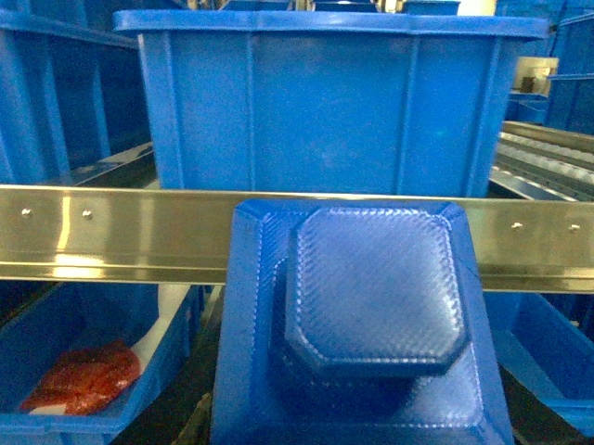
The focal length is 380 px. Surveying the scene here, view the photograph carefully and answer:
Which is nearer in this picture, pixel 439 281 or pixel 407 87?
pixel 439 281

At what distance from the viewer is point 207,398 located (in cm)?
6.3

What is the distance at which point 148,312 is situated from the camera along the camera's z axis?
103.1 cm

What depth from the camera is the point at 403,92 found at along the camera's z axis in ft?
1.025

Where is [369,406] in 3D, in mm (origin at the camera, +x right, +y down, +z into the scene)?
(11, 29, 62)

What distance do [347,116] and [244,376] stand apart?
0.291 m

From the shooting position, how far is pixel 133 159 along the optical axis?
0.427 m

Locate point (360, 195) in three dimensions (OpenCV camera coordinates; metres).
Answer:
(0.050, -0.034, 0.348)

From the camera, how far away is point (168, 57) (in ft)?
0.983

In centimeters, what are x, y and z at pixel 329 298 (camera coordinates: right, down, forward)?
(0.4, 1.1, 6.0)

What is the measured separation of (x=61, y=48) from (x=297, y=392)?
446 mm

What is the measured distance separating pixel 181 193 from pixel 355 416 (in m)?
0.299

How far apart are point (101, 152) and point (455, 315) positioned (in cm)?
50.4

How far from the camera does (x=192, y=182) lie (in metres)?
0.343

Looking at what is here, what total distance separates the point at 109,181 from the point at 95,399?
1.947 feet

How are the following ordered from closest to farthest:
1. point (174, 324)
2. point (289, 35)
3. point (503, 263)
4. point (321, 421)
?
point (321, 421) → point (289, 35) → point (503, 263) → point (174, 324)

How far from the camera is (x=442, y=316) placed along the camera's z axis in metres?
0.061

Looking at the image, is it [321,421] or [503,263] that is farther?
[503,263]

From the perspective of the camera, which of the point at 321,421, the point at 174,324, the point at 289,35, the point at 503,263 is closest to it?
the point at 321,421

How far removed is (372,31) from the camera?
28.3 cm

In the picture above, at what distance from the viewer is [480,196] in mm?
357

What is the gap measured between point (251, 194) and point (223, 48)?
0.393 ft
